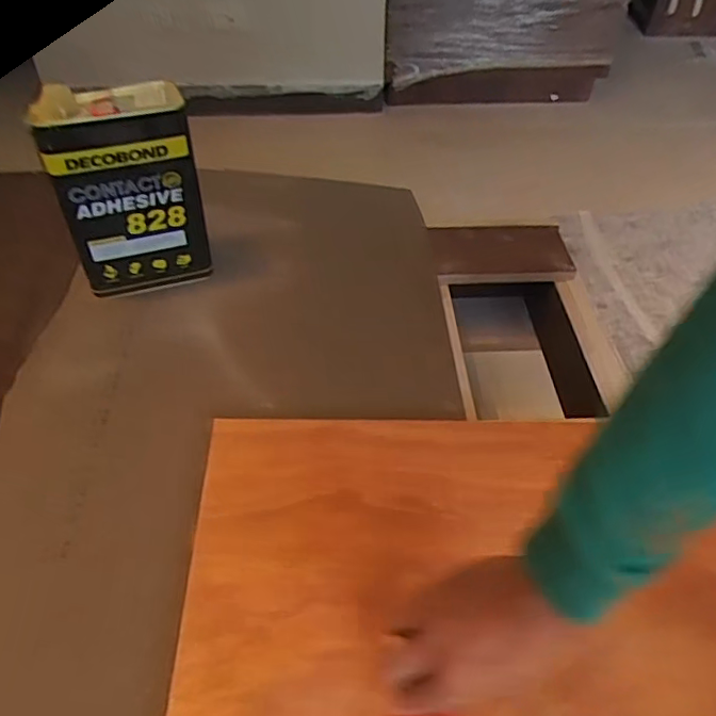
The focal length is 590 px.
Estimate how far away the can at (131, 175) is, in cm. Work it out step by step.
Edge pixels: (101, 89), (139, 291)
Physical span ≈ 26.5 cm
Span in pixels = √((139 - 101)² + (291 - 89)²) = 206 px
Distance = focal length · physical span / span in pixels = 590 · 26.5 / 206 = 75.9 cm
